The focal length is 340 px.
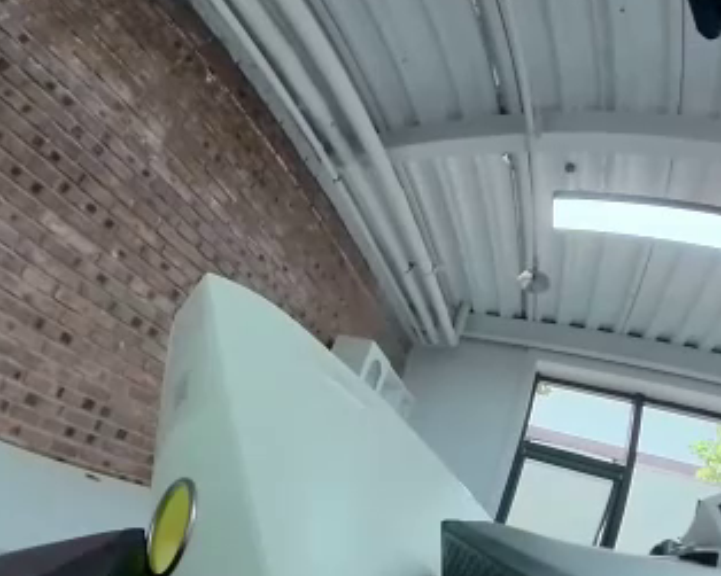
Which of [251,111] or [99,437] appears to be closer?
[99,437]

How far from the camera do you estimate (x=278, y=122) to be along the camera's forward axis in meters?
1.755

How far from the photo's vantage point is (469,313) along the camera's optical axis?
3.237 metres

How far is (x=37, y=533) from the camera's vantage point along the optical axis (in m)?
0.425

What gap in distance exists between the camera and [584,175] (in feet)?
5.916

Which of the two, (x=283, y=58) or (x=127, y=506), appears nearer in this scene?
(x=127, y=506)

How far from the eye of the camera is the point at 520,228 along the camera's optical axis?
229.9 centimetres

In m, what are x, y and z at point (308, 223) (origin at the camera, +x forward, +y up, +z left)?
(1.975, 0.369, 0.286)

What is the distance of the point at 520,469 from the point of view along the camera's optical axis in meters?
2.524

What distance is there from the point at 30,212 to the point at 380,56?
1.676m

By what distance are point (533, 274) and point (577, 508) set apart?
1894 millimetres

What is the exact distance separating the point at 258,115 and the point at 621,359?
9.967 ft

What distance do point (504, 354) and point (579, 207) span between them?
173.2cm

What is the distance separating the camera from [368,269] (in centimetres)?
256.3

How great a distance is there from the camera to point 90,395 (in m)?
0.957

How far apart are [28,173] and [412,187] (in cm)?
200.5

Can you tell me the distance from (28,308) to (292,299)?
4.133 feet

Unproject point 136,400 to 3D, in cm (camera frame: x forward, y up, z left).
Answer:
(110.8, -40.6, 85.9)

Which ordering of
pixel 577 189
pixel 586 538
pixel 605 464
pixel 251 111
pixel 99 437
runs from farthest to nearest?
pixel 605 464 > pixel 586 538 > pixel 577 189 > pixel 251 111 > pixel 99 437

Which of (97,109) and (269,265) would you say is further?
(269,265)

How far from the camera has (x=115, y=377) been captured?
104.5 cm

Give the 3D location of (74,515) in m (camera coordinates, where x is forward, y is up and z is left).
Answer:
(0.586, -0.565, 0.743)

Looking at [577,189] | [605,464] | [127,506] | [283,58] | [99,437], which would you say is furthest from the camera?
[605,464]
